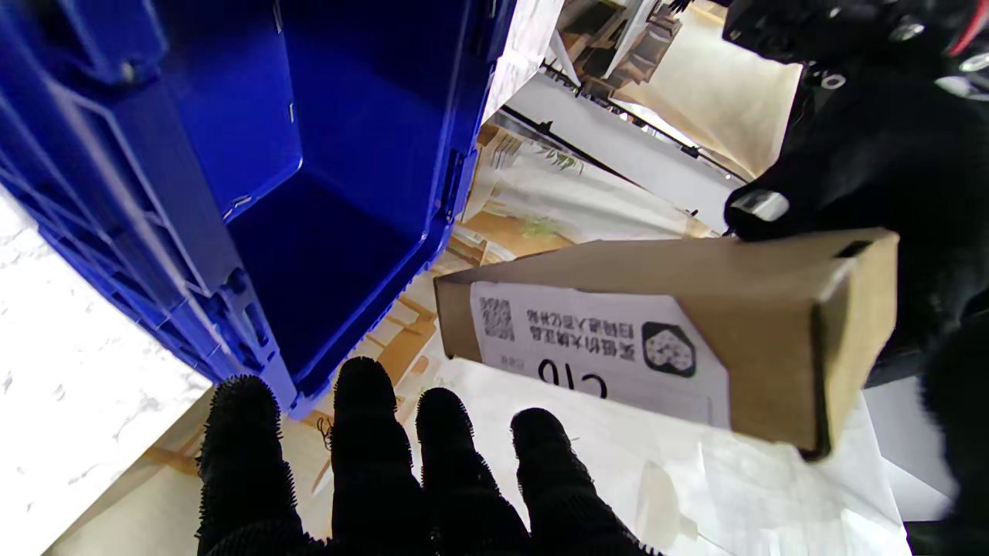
### Let me know the length of the white label at (613, 346). Use inches. Number only.
3.1

### Between the white label at (613, 346) and the package at (722, 333), what's closest to the camera?
package

### How far would I have to move to get from the white label at (613, 346) to the package at (722, 333) in a straight line (inches)? Number only.
1.1

